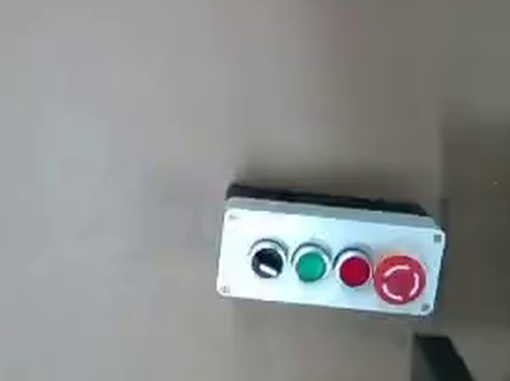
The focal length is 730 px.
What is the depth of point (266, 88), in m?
0.601
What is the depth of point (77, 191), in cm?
61.4
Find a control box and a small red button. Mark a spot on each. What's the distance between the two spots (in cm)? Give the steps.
Control box: pixel (333, 251), depth ≈ 55.4 cm
Small red button: pixel (398, 279), depth ≈ 53.9 cm
Offset across the image ≈ 5.0 cm
Depth offset = 55.4 − 53.9 = 1.5 cm
Distance = √(offset across the image² + depth offset²) = √(5.0² + 1.5²) = 5.2 cm
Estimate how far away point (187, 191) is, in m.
0.614
